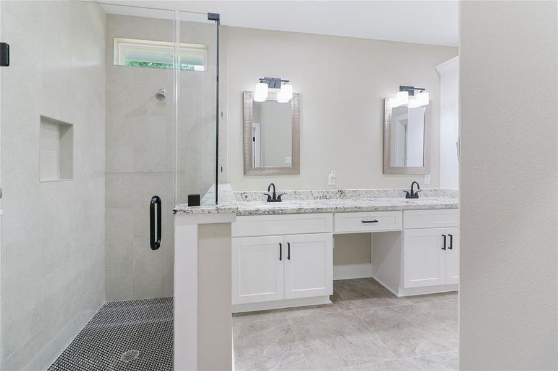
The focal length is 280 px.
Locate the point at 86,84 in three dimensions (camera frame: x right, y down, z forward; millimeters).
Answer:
(-1427, -750, 2053)

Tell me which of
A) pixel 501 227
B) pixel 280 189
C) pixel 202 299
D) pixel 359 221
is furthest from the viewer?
pixel 280 189

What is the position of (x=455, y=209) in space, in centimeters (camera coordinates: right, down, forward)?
(165, 23, 259)

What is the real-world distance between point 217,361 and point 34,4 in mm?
2029

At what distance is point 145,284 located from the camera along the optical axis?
2.48m

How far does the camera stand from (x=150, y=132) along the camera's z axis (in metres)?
2.45

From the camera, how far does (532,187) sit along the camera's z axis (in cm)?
56

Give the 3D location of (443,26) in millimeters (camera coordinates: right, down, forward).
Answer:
(1635, -1582, 2760)

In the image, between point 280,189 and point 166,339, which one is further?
point 280,189

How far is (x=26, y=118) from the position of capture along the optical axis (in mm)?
1418

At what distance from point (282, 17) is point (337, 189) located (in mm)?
1767

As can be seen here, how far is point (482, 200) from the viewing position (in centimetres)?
68

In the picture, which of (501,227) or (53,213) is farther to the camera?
(53,213)

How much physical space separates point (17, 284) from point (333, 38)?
321 cm

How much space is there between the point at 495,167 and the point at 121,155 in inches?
102

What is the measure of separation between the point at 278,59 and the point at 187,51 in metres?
1.34

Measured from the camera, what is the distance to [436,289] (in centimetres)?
264

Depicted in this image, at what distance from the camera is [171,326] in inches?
79.5

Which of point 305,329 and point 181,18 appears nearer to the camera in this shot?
point 181,18

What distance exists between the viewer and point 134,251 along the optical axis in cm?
246

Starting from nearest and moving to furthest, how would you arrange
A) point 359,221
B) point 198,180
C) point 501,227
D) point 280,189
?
point 501,227 < point 198,180 < point 359,221 < point 280,189

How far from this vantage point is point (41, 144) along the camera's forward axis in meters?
1.63

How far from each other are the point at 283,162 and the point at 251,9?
1420 millimetres
